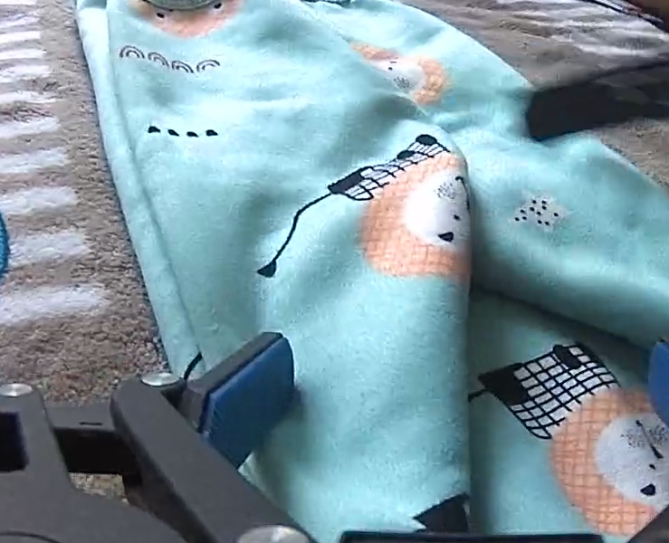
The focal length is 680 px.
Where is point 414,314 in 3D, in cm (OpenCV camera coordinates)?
(1.9, 1.0, 15.9)

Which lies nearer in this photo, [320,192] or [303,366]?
[303,366]

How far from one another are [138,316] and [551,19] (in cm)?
35.5

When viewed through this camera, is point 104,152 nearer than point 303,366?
No

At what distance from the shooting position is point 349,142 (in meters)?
0.222

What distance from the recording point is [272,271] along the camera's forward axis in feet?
0.588

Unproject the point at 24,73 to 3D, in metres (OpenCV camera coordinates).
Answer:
(-0.138, -0.079, 0.262)

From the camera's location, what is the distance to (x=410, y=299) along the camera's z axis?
16.2 centimetres

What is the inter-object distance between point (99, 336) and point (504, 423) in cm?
10.8

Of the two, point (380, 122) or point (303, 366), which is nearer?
point (303, 366)

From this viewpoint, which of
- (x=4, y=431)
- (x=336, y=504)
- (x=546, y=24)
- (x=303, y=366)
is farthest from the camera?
(x=546, y=24)

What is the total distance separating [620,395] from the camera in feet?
0.555

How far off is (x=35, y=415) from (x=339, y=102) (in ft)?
0.560

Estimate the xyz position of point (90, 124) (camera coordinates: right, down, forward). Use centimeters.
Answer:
(-9.6, -5.3, 24.3)

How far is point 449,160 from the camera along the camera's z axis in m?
0.198

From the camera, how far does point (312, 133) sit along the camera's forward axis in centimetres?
22.4

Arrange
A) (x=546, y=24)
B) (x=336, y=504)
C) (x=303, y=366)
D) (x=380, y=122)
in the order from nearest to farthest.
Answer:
(x=336, y=504) < (x=303, y=366) < (x=380, y=122) < (x=546, y=24)

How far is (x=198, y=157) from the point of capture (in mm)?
205

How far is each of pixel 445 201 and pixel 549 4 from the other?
0.331 metres

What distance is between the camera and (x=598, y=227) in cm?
20.5

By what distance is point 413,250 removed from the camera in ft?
0.563

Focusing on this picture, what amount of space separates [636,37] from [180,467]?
436 mm

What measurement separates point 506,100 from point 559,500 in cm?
16.8
